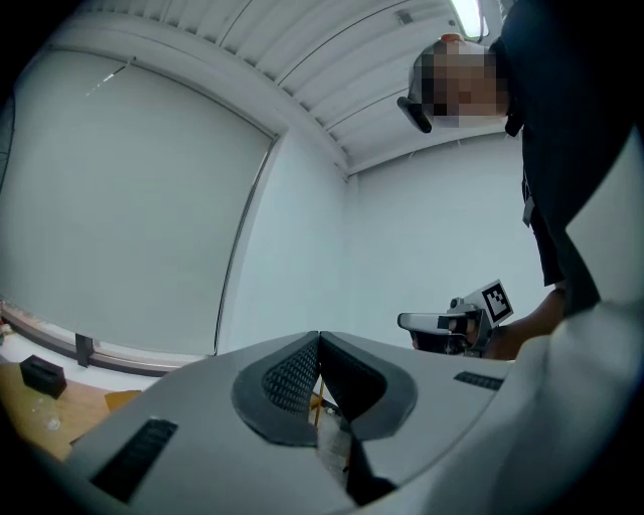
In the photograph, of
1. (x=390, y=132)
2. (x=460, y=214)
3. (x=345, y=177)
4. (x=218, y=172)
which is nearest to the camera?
(x=218, y=172)

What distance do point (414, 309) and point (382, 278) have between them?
0.38m

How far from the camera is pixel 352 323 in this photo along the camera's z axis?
4.487ft

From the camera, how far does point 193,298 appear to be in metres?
0.74

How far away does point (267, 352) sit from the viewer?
0.07 m

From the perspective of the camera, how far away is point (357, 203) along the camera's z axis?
1.71 m

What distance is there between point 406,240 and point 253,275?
1273 millimetres

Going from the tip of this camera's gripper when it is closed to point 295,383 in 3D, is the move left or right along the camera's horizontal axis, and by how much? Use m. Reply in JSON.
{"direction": "left", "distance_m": 0.023}

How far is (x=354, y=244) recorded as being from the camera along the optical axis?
158.5 centimetres

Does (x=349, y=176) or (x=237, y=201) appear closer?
(x=237, y=201)

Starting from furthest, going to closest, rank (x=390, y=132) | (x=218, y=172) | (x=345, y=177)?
(x=345, y=177) > (x=390, y=132) > (x=218, y=172)

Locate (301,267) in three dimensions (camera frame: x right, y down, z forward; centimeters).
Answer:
(-14.9, 7.1, 115.1)

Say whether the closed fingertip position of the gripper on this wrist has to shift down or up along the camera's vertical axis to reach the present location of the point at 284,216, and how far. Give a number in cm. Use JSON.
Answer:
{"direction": "up", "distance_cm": 35.3}

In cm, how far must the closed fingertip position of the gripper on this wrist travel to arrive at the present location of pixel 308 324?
114.1

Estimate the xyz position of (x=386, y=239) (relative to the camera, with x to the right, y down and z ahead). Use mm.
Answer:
(635, -173, 1392)

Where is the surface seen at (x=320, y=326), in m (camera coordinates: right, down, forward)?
(-0.004, 0.589, 1.236)

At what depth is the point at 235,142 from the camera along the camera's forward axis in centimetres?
95.5

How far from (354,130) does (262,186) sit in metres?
1.28

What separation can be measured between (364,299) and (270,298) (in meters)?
0.87

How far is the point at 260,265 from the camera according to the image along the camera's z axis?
0.90 metres

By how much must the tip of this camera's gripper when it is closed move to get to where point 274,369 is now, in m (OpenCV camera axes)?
(-0.030, 0.000, -0.049)

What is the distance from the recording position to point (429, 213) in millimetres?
1183

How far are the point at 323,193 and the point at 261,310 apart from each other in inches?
46.92

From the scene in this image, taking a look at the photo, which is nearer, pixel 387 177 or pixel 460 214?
pixel 460 214

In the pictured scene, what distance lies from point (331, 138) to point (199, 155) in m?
1.40

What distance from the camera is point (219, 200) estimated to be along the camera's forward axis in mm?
888

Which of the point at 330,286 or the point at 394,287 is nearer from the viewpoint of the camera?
the point at 394,287
